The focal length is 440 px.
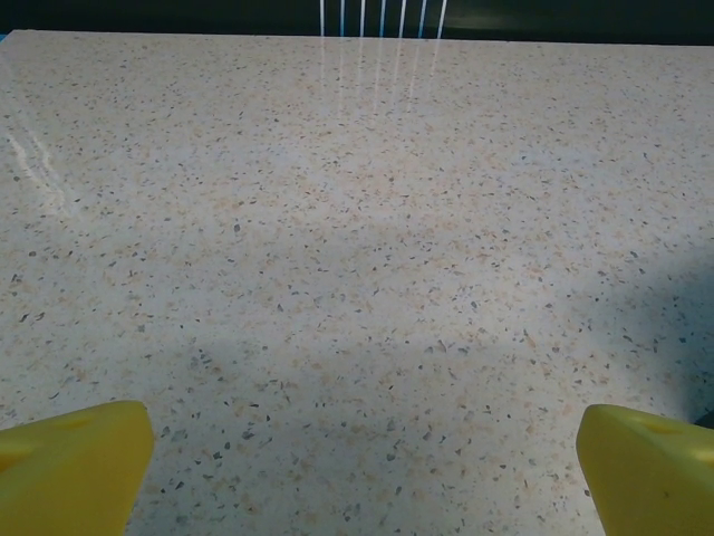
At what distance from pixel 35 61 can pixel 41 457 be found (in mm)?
398

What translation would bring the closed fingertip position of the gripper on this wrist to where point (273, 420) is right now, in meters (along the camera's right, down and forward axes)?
(-0.033, 0.024, 0.072)

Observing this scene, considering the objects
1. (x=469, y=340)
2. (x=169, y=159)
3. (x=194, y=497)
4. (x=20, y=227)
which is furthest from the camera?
(x=169, y=159)

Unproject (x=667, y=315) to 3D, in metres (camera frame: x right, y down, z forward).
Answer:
(0.148, 0.023, 0.205)

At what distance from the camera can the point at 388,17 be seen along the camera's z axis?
40.3cm

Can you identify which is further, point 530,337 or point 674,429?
point 530,337

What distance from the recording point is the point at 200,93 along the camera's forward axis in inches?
12.69

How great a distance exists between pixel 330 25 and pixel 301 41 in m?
0.040

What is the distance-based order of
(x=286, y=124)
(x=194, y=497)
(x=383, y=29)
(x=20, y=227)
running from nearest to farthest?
(x=194, y=497) → (x=20, y=227) → (x=286, y=124) → (x=383, y=29)

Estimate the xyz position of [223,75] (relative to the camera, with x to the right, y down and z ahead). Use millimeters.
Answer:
(-105, -151, 341)

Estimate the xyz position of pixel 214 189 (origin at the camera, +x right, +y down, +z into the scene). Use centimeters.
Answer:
(-8.2, -4.5, 25.1)

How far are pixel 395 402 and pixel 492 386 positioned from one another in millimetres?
41

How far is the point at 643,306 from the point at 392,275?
0.122 metres

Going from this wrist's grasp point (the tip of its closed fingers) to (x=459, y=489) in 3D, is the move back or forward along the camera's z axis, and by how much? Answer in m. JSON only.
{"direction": "forward", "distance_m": 0.059}

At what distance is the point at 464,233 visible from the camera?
0.770 feet

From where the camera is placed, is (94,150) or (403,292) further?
(94,150)

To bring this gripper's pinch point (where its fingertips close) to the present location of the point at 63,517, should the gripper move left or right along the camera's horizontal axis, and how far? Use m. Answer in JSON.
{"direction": "left", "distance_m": 0.048}

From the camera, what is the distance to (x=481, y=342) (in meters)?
0.191

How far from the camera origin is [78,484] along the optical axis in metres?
0.072

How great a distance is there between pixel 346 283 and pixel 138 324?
0.310 feet

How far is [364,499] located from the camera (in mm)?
148

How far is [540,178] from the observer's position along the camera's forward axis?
27.0 cm

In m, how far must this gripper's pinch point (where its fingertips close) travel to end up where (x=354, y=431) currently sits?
0.076

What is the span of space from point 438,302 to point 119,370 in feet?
0.462

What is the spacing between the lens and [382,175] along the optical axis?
0.265 meters

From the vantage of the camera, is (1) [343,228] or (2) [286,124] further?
(2) [286,124]

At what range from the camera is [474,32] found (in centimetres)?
41.8
